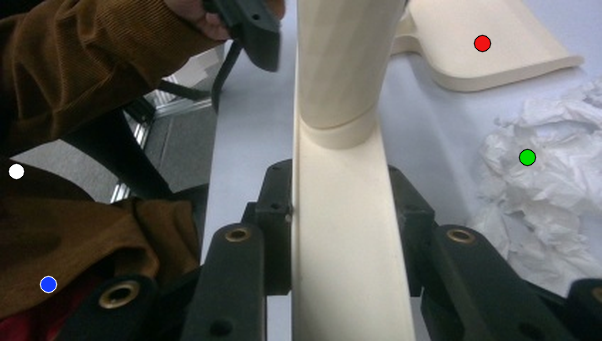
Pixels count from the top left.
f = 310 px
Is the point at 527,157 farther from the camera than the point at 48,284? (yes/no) No
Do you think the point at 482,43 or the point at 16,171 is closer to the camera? The point at 482,43
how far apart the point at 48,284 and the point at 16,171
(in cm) ~16.7 centimetres
